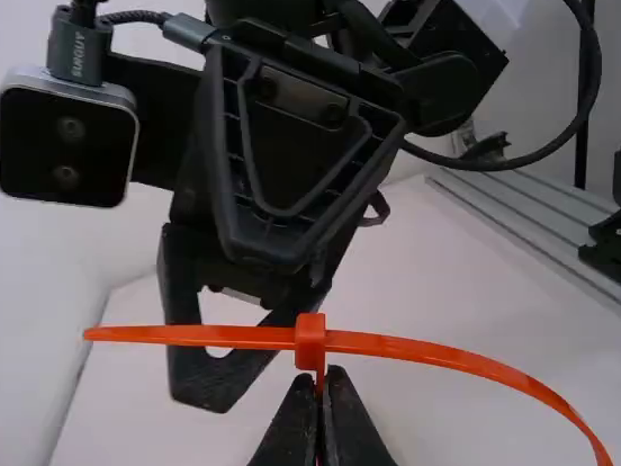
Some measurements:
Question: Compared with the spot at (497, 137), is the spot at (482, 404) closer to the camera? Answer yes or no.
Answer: Yes

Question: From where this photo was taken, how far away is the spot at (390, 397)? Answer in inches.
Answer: ~18.2 in

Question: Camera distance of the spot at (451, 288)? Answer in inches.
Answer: ~23.1 in

